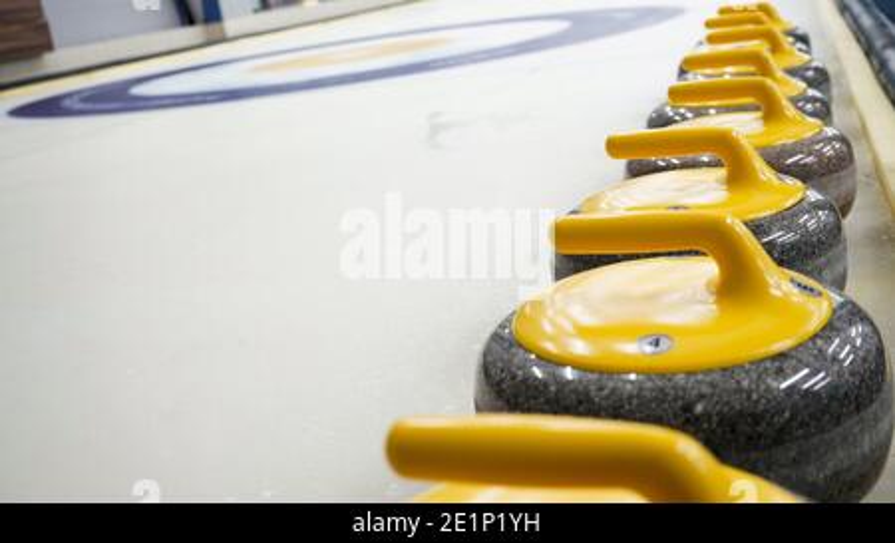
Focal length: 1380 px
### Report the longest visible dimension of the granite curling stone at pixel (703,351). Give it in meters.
0.240 meters, roughly.

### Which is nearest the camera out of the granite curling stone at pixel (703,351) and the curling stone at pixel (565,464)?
The curling stone is nearer the lens.

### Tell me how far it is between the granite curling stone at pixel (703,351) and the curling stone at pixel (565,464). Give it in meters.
The distance is about 0.203 meters.

